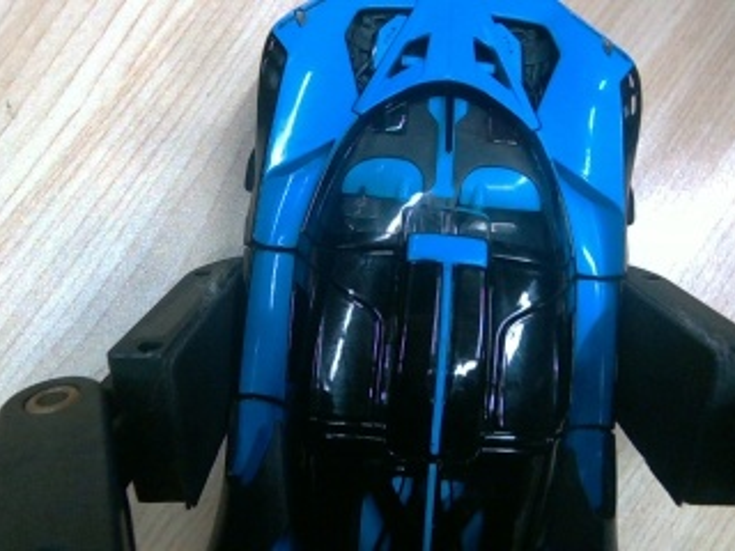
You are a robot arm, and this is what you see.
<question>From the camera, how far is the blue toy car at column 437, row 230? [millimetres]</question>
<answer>74 millimetres</answer>
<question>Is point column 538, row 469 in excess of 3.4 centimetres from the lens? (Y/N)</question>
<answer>Y</answer>
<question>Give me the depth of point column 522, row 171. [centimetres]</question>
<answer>7.7 centimetres</answer>
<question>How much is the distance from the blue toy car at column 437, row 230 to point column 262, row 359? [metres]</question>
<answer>0.033 metres</answer>
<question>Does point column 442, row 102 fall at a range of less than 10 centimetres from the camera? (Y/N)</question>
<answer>Y</answer>
